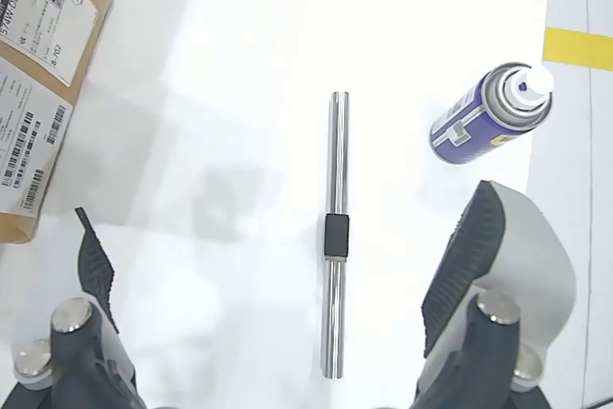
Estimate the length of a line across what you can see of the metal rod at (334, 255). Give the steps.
Actual size: about 22.5 cm
Opposite edges: (330, 378), (341, 92)
Apparent size = sqrt((341 - 330)^2 + (378 - 92)^2) = 286 px
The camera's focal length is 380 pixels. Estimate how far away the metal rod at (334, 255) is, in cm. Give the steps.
Distance = focal length * actual size / apparent size = 380 * 22.5 / 286 = 29.9 cm
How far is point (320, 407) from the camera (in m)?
0.29
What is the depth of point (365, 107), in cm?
32.7
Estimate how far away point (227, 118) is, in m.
0.33
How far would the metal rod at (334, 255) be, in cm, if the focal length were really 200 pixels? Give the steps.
Distance = focal length * actual size / apparent size = 200 * 22.5 / 286 = 15.7 cm
